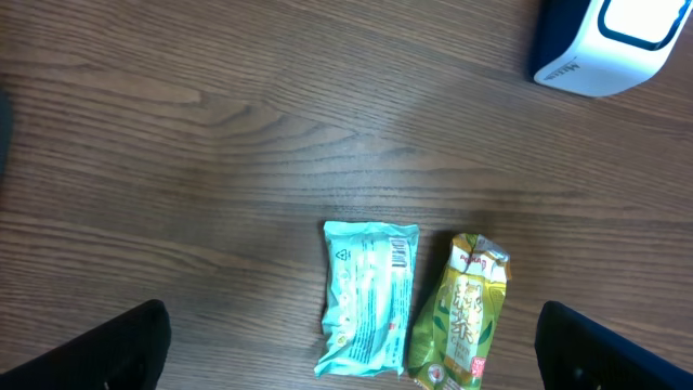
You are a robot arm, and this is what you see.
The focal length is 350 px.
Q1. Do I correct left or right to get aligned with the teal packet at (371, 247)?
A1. right

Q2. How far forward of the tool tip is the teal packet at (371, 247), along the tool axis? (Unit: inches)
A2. 6.7

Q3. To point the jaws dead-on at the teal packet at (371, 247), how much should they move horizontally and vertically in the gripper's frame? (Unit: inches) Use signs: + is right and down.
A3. (0.8, 3.7)

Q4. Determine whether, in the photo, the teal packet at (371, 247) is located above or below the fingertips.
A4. above

